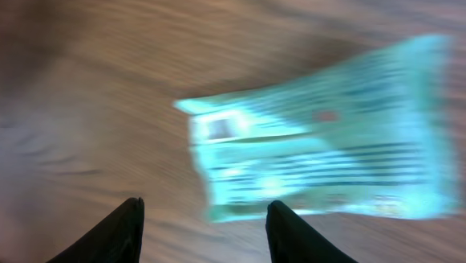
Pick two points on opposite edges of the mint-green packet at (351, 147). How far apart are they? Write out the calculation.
Real size ≈ 13.3 cm
Edges: (206, 186), (442, 123)
Apparent size = √((442 − 206)² + (186 − 123)²) = 244 px
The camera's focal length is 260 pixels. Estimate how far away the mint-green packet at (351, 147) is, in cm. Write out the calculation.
Depth = focal length × real size / apparent size = 260 × 13.3 / 244 = 14.2 cm
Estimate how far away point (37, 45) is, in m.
0.23
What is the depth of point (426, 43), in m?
0.12
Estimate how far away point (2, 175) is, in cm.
29.0
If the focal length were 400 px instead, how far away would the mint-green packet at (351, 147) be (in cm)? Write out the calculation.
Depth = focal length × real size / apparent size = 400 × 13.3 / 244 = 21.8 cm
